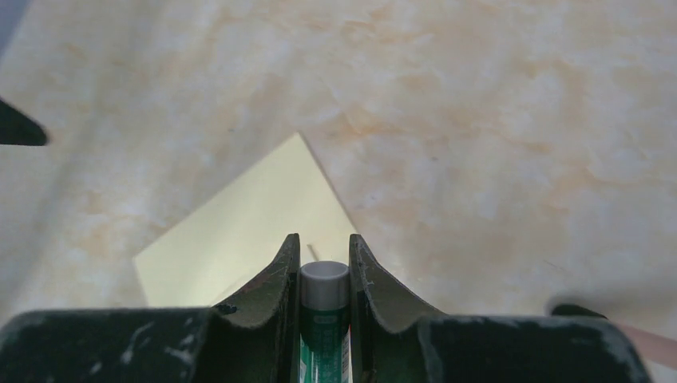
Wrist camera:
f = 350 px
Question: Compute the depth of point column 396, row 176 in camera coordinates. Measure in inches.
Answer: It's 10.5 in away.

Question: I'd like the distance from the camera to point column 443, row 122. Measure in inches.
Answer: It's roughly 10.2 in from the lens.

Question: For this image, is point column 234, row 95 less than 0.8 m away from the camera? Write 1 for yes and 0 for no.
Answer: 1

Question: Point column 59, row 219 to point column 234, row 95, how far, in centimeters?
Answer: Looks like 27.3 cm.

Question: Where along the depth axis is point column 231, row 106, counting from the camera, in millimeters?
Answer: Around 336 mm.

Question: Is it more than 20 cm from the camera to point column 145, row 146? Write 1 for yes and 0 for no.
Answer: 1

